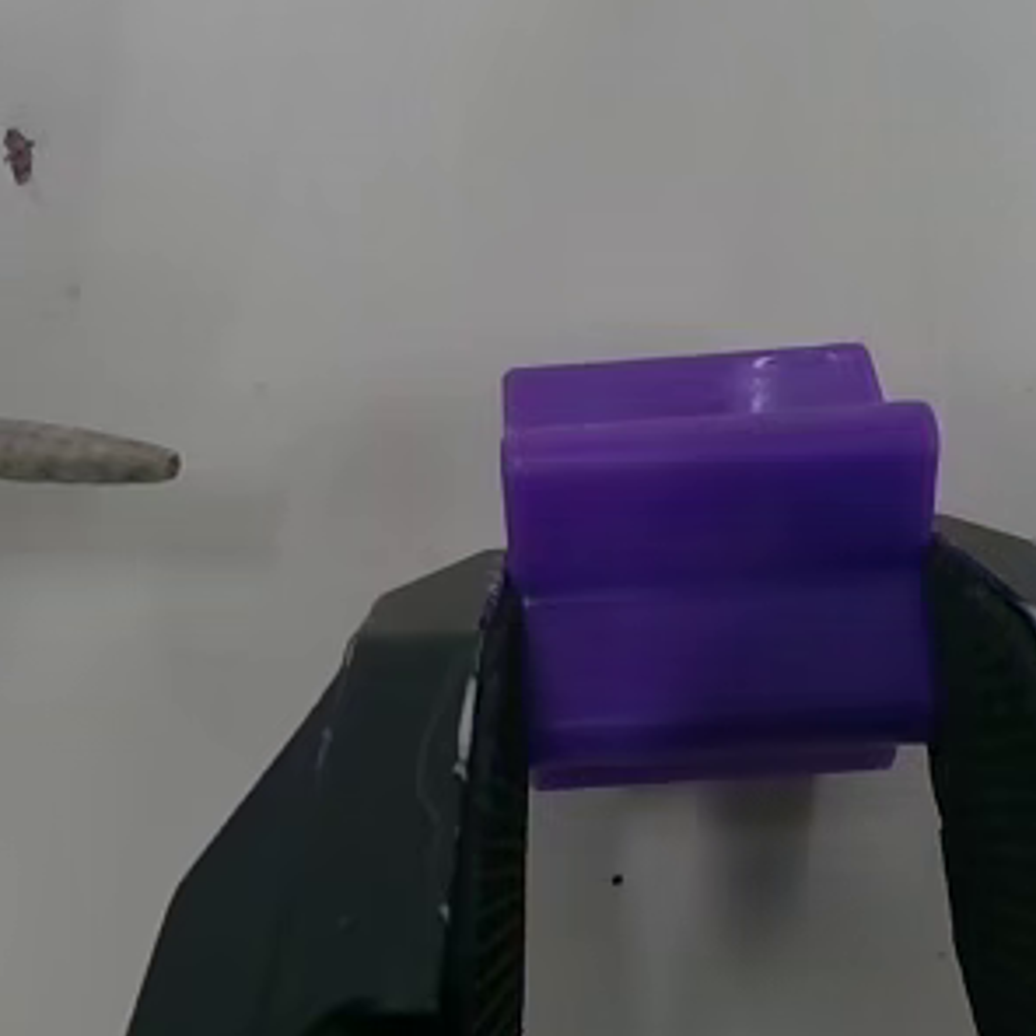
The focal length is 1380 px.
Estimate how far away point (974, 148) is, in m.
0.128
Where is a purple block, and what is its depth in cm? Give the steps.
Position in the image: (719, 516)
Endpoints: (513, 577), (921, 553)
Apparent size = sqrt((921 - 513)^2 + (577 - 553)^2) = 409 px
Physical size: about 2.7 cm
Distance = focal length * physical size / apparent size = 1380 * 2.7 / 409 = 9.1 cm
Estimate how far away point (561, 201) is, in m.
0.130
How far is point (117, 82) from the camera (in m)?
0.142
